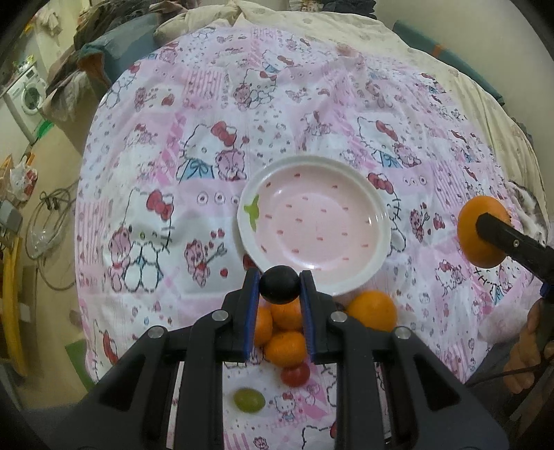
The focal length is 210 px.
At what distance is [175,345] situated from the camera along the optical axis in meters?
0.063

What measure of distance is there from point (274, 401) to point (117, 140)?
18.05 inches

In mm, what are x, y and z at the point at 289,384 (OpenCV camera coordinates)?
(12, 168, 175)

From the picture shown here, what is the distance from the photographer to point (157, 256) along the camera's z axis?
0.730ft

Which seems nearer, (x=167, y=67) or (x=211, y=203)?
(x=211, y=203)

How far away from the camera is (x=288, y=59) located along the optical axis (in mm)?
470

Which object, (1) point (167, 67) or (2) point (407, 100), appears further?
(2) point (407, 100)

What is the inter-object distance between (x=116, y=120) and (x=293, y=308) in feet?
1.389

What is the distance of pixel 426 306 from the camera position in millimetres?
225

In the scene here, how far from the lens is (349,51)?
47.6cm

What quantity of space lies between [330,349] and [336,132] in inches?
14.58

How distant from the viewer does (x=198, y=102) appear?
1.163 feet

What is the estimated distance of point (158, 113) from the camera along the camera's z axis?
1.035 feet

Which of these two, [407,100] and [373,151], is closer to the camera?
[373,151]

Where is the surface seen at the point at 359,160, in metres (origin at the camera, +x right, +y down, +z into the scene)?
(0.137, -0.105, 0.333)

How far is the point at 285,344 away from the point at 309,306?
0.129 metres

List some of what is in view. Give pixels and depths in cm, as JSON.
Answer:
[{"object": "pink plate", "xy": [381, 222], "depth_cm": 27.3}, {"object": "tomato", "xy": [295, 374], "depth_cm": 17.8}, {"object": "cloth", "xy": [193, 179], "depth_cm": 26.8}, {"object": "dark grape", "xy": [279, 285], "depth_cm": 11.0}, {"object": "green grape", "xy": [248, 400], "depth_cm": 15.5}]

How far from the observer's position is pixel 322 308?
0.281 feet
